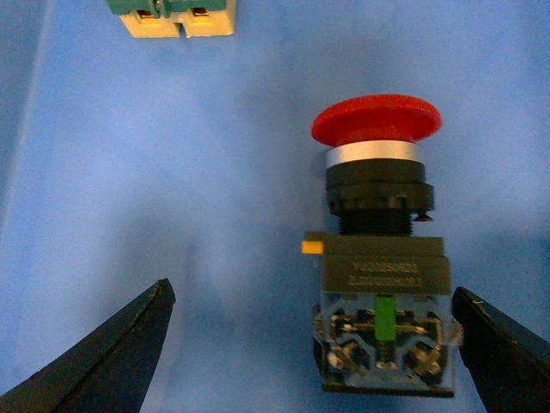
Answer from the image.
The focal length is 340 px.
Q: Find the left/right offset of the blue tray at column 155, row 172 relative to the tips of the gripper.
A: Left by 5.5 cm.
Q: How big is the gap between the gripper tips and the button at column 382, row 259?
A: 2.5 cm.
Q: What advance is still needed to bring the fingertips level with the blue tray at column 155, row 172?
A: 4.6 cm.
Q: In the wrist-mounted camera's picture, how far above or below the tool's aim does the blue tray at column 155, row 172 appear?
A: Up by 1.6 cm.
